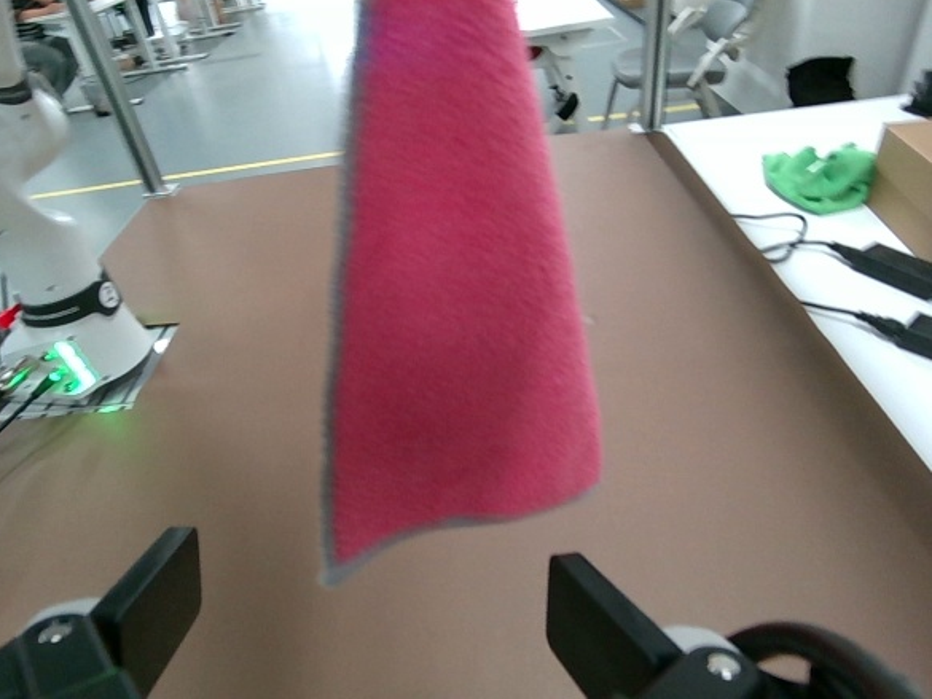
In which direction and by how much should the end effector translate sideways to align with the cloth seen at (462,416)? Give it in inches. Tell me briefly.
0.8 inches to the right.
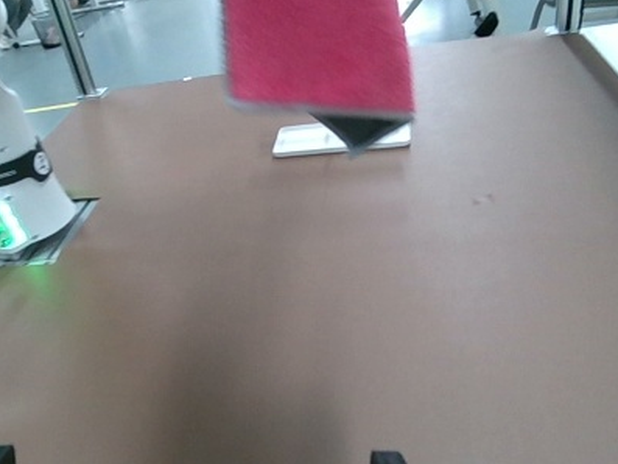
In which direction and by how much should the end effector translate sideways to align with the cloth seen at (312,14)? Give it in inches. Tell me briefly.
1.5 inches to the right.
